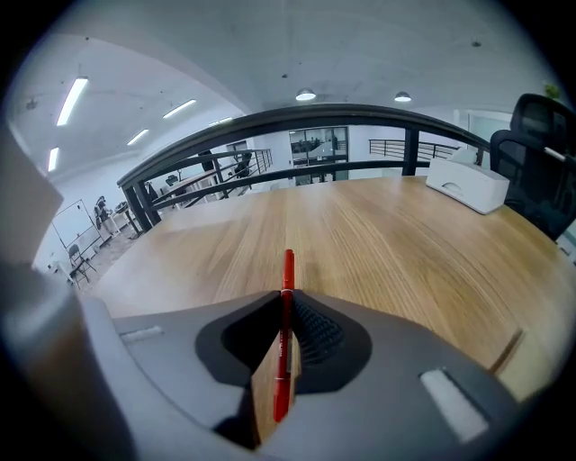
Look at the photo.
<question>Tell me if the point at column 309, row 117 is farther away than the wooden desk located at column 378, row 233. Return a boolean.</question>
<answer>True</answer>
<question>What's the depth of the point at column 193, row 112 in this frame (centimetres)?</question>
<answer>305.5</answer>
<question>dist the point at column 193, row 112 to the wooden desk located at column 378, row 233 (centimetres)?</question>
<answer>559.1</answer>
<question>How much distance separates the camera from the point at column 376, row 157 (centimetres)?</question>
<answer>584.5</answer>
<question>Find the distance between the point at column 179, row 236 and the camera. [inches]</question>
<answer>11.5</answer>
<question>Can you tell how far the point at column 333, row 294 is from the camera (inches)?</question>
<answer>5.0</answer>
